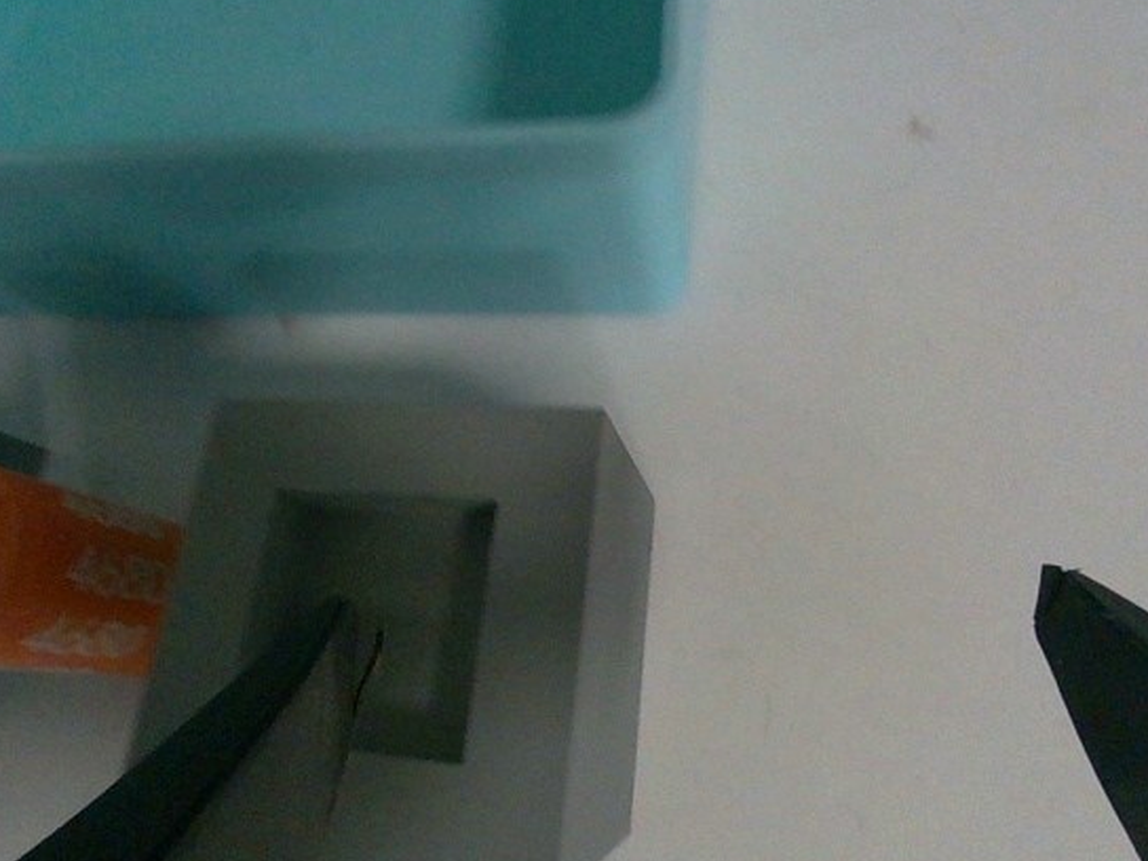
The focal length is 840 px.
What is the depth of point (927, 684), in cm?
22.0
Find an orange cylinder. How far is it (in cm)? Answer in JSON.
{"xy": [43, 575], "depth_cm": 19.2}
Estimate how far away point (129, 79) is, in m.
0.346
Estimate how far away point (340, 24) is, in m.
0.331
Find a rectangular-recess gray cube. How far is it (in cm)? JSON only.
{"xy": [484, 532], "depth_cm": 18.1}
